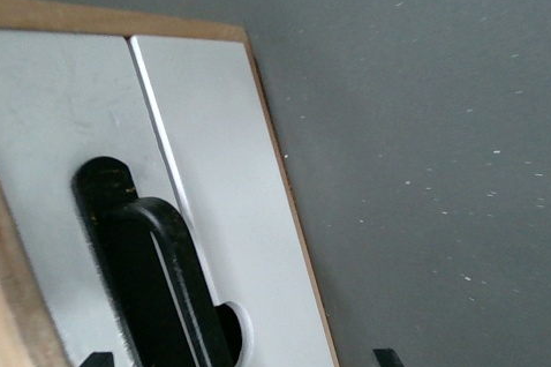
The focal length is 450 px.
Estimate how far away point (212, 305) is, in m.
0.185
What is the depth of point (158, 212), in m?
0.174
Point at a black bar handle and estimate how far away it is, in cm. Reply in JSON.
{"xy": [160, 286], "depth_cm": 17.6}
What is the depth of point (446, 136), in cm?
26.0
